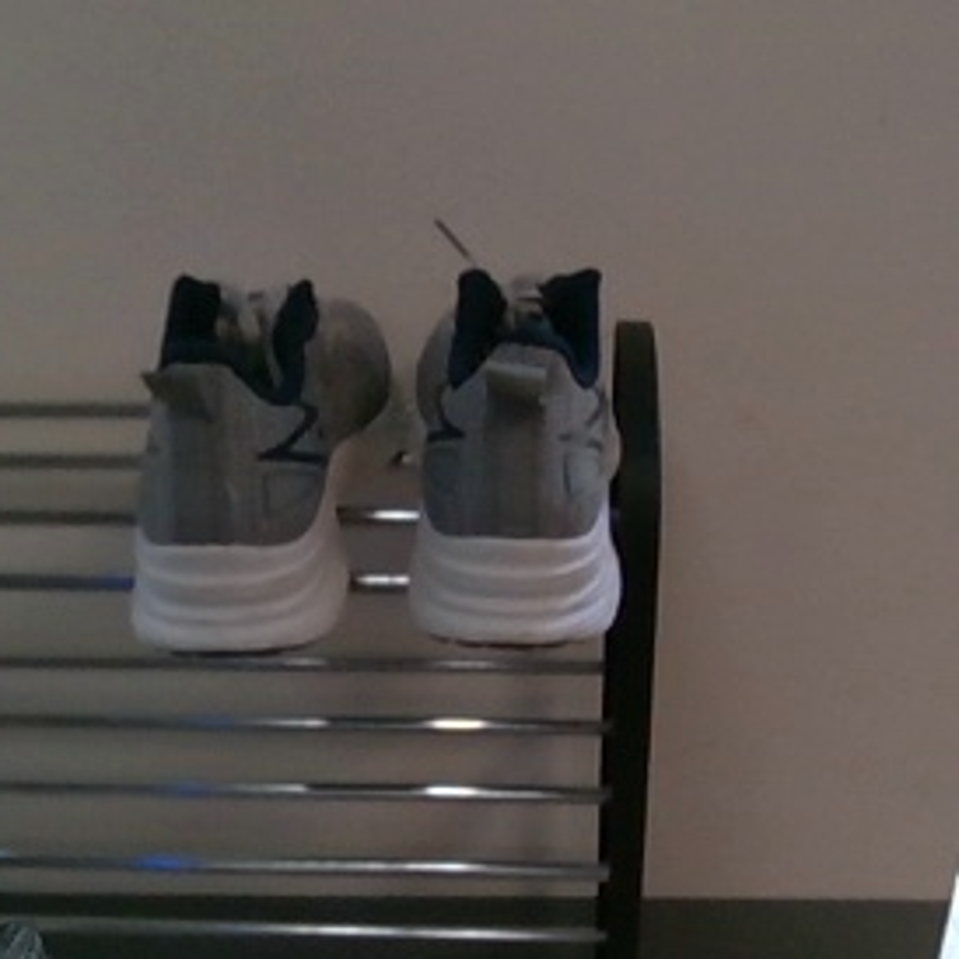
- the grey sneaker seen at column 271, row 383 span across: 3.2 inches
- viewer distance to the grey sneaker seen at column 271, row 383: 21.0 inches
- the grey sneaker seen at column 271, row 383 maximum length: 5.6 inches
